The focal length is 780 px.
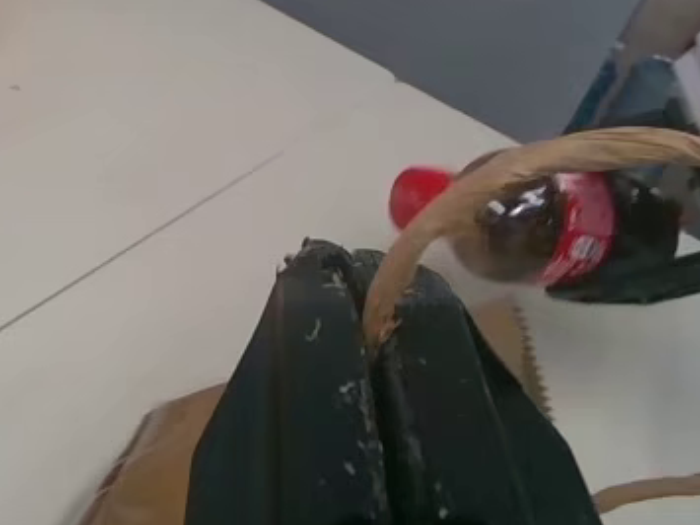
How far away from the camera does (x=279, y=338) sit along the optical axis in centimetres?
7.1

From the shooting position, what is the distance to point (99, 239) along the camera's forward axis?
1.168 feet

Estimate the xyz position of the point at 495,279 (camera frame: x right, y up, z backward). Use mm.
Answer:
(64, -7, -351)

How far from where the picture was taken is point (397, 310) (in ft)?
0.247

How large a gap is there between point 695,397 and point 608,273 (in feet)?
0.400

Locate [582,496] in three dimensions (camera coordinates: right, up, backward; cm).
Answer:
(1.8, -1.8, -6.4)

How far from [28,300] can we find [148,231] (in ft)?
0.246

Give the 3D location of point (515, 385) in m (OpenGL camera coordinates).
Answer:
(0.015, -0.011, -0.072)

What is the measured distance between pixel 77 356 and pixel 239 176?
0.164m

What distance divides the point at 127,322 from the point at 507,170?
26.9 centimetres

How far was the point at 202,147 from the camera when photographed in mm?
444

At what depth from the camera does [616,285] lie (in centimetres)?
33.0

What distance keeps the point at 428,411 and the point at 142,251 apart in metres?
0.313

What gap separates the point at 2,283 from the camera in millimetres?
317

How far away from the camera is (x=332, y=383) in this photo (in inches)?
2.59

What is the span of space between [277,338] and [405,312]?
12mm

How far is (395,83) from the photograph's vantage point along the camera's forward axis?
609mm

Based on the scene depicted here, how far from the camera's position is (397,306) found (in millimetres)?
76
